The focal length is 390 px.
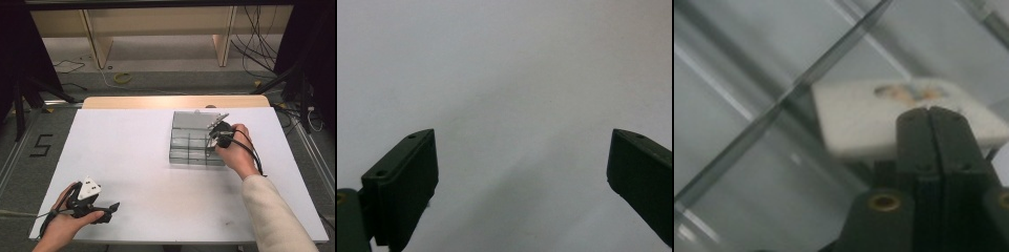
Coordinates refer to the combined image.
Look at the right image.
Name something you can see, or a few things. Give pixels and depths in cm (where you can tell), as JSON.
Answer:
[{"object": "clear organiser", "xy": [784, 34]}, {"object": "divider", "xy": [784, 114], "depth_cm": 15.2}, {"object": "small white card", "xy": [864, 121]}]

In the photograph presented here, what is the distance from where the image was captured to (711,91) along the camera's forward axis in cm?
14.8

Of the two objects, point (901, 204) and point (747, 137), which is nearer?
point (901, 204)

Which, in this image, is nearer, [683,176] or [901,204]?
[901,204]

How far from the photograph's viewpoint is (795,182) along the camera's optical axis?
14.9 cm

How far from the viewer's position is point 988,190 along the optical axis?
0.07 m

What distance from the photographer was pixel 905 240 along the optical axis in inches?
2.37

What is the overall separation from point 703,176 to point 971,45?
0.409 ft

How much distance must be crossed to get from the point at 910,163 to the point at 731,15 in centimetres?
10.6

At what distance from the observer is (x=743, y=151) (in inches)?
5.79

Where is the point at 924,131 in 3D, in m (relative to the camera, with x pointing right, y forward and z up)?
(0.020, 0.091, -0.001)

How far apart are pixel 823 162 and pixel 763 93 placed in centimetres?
3.5

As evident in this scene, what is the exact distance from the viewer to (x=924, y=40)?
16.9cm

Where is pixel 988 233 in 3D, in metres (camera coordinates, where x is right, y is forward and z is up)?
(0.026, 0.065, -0.019)

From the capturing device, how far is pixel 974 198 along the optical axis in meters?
0.07

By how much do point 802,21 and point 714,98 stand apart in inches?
1.80

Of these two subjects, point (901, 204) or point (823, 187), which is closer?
point (901, 204)

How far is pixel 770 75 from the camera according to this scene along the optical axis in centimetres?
15.3
